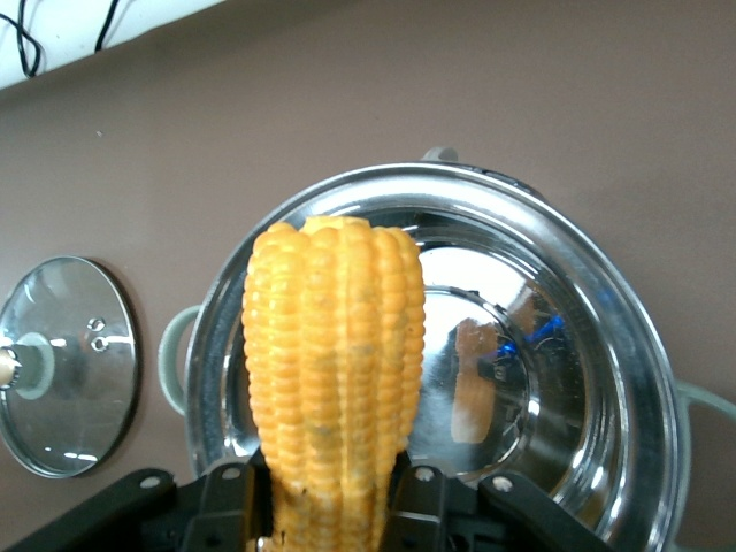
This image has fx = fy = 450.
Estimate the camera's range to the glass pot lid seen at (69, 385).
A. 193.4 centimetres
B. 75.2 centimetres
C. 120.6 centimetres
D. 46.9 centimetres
D.
